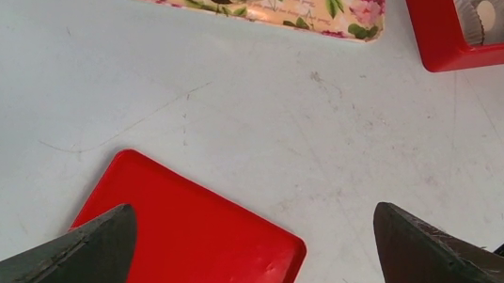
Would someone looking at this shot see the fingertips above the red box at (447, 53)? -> No.
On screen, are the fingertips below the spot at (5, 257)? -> No.
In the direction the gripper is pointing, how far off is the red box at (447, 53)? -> Close to 0.284 m.
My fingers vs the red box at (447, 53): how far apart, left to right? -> About 0.205 m right.
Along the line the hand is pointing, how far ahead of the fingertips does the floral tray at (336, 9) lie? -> I'd say 0.336 m.
